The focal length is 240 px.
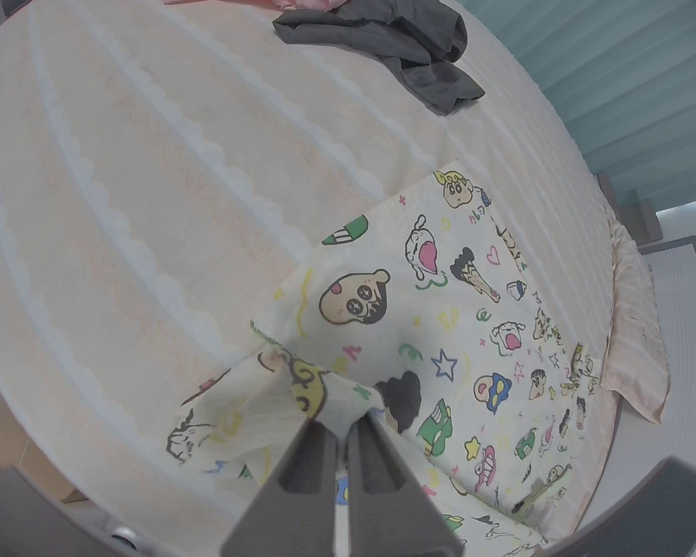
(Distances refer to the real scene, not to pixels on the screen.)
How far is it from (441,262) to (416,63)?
9.80 inches

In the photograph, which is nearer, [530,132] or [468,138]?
[468,138]

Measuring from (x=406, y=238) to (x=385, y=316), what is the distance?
6.1cm

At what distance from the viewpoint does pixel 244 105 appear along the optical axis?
14.9cm

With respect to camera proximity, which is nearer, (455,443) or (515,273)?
(455,443)

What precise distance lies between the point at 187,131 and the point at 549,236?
0.468 meters

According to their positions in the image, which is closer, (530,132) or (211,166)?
(211,166)

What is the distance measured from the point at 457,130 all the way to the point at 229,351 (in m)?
0.323

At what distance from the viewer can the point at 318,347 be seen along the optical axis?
0.138m

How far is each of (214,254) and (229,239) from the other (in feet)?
0.043

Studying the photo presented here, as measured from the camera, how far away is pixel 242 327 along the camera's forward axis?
0.129 m

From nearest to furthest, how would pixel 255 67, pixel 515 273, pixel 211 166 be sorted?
pixel 211 166 < pixel 255 67 < pixel 515 273

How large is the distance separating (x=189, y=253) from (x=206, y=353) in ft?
0.192

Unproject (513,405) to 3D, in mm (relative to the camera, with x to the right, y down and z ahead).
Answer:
(181, 138, 208)

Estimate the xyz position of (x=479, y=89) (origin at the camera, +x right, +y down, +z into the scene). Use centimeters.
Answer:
(18.7, -26.4, 25.3)

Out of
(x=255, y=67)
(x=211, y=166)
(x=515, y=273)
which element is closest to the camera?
(x=211, y=166)

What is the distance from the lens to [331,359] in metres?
0.139

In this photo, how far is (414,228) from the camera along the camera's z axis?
181 millimetres

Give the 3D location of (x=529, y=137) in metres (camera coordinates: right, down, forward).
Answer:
(0.367, -0.282, 0.364)

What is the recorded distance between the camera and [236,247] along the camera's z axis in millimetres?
134

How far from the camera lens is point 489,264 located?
0.220 meters

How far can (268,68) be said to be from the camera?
163mm

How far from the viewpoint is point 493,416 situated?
0.632 feet
